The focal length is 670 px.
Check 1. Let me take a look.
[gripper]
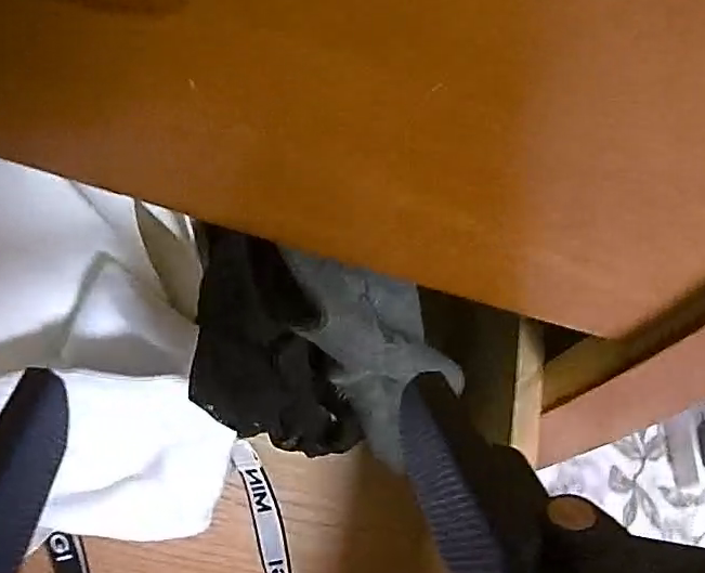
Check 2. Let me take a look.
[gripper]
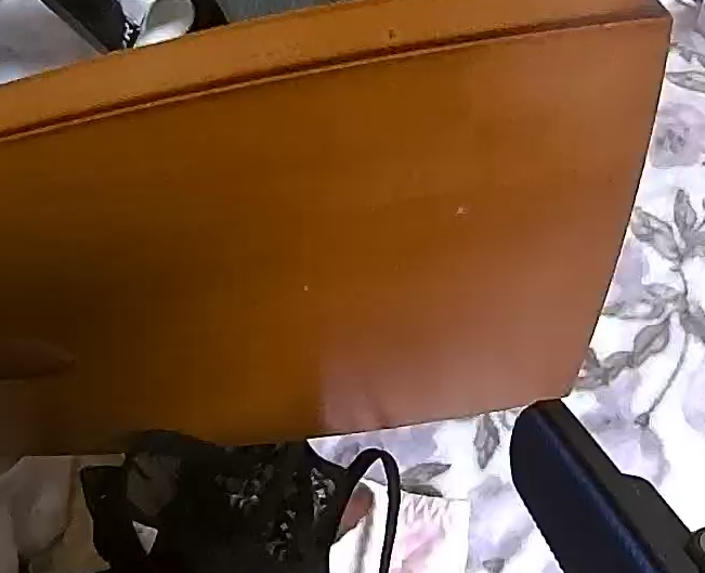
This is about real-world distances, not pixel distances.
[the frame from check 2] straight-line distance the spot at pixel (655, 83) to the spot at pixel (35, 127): 11.3 centimeters.
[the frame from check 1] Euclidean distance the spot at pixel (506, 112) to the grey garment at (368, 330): 8.3 centimeters.
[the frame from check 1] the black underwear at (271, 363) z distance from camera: 17.6 centimeters.
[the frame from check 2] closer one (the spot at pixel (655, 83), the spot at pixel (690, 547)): The spot at pixel (690, 547).
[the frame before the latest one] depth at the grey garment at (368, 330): 18.4 centimeters.
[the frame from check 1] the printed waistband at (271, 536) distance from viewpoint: 23.6 centimeters.
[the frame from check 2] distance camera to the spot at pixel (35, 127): 10.4 centimeters.
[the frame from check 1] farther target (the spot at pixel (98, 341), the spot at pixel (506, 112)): The spot at pixel (98, 341).
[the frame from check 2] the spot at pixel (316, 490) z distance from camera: 27.0 centimeters.
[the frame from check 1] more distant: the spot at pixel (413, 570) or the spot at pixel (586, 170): The spot at pixel (413, 570).
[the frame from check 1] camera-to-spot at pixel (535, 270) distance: 16.4 centimeters.
